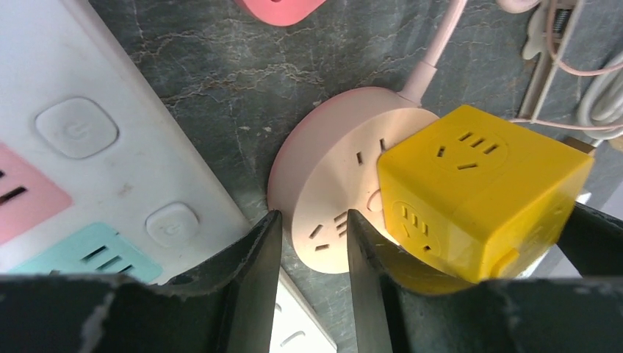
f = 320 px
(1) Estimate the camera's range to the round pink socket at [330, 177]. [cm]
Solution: 13.8 centimeters
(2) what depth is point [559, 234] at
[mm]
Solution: 145 millimeters
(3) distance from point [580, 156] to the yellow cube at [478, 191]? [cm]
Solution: 4.1 centimeters
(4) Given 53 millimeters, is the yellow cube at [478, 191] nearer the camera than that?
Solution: No
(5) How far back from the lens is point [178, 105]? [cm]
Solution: 11.9 centimeters
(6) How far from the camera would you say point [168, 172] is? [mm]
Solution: 98 millimeters
